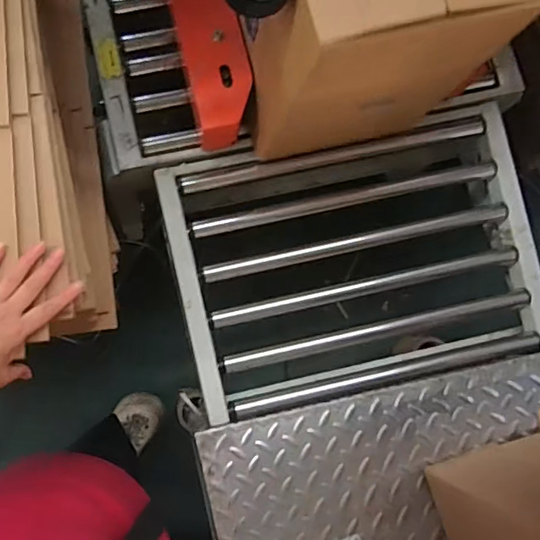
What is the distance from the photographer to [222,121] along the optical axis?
78.6 cm

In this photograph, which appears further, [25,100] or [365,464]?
[365,464]

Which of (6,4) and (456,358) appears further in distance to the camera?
(456,358)

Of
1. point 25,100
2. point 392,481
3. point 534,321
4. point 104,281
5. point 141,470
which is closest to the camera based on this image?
point 25,100

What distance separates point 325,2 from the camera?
559mm

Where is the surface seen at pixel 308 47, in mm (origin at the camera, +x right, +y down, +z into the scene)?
(35, -235, 573)

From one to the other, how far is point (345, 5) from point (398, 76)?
14.9 centimetres

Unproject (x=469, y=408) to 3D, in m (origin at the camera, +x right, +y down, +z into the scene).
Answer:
(0.312, 0.226, 0.909)

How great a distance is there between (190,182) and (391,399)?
18.85 inches

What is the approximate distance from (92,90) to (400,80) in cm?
48.7

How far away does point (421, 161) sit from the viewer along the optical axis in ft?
3.345

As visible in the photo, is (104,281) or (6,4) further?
(104,281)

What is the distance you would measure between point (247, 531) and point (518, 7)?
76.5 centimetres

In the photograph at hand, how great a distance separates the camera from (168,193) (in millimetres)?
832

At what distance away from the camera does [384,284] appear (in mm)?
919

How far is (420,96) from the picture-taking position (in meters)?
0.766

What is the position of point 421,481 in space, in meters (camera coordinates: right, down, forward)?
(0.231, 0.336, 0.871)

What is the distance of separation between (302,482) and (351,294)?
0.312 metres

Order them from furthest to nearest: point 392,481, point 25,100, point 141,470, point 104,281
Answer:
point 141,470
point 392,481
point 104,281
point 25,100

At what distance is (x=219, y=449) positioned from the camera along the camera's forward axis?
0.816m

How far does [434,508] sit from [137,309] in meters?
0.826

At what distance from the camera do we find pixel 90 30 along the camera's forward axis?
33.76 inches

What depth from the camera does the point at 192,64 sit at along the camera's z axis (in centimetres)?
78.0
